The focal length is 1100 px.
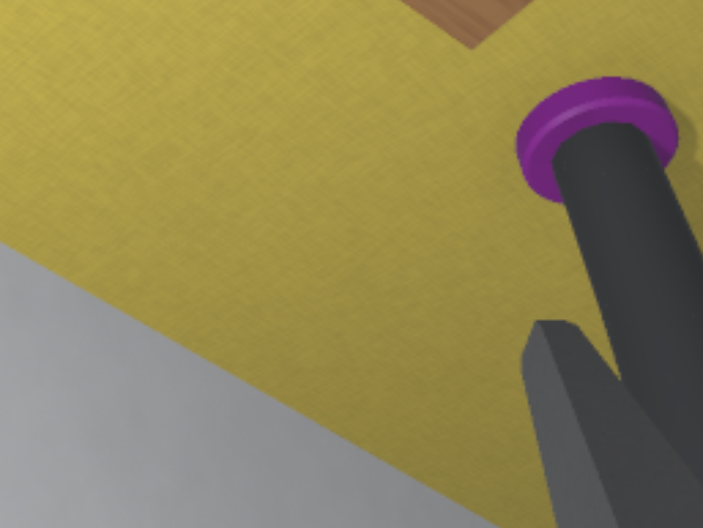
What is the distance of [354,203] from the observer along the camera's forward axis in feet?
2.34

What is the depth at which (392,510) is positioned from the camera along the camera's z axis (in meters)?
1.16

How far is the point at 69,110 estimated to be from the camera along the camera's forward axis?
24.47 inches

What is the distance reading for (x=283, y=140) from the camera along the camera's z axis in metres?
0.66

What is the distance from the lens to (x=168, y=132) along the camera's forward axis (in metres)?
0.65

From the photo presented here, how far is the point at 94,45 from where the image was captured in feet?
1.93

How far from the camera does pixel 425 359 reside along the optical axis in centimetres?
85.8
